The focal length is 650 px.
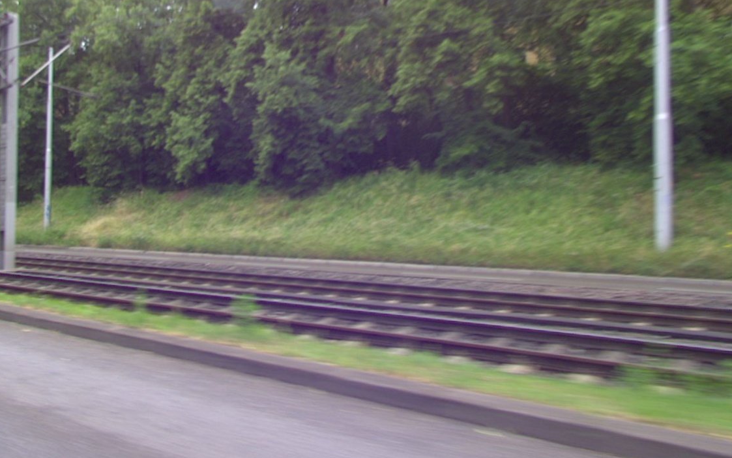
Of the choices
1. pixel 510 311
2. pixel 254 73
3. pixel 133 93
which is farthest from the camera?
pixel 133 93

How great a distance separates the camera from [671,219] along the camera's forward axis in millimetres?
20408

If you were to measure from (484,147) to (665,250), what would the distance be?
29.5 ft

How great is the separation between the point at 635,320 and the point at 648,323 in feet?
0.97

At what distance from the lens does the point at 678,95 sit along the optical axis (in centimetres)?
2078

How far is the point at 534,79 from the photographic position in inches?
1408

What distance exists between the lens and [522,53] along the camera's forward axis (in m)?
26.7

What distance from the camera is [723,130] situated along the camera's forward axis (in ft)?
102

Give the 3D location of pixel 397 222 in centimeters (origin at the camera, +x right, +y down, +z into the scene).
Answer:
(113, -27, 2536)

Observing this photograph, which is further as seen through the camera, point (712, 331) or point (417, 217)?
point (417, 217)

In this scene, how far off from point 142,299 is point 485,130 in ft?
62.5

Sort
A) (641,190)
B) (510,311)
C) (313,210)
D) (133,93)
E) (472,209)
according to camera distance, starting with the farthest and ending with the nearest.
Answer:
(133,93), (313,210), (472,209), (641,190), (510,311)

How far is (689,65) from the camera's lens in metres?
20.8

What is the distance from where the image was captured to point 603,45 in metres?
23.4

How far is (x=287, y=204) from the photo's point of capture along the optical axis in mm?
29255

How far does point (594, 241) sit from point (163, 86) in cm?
2343

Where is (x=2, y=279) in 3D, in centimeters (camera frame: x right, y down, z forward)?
(-865, 120, 1457)

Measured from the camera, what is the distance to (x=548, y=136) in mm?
35487

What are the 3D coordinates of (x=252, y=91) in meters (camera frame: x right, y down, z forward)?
(-6.02, -7.10, 33.66)

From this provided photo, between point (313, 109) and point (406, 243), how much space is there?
843cm

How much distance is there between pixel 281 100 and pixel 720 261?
1685 centimetres

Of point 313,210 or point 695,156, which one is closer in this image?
point 695,156

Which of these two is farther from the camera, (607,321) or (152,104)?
(152,104)
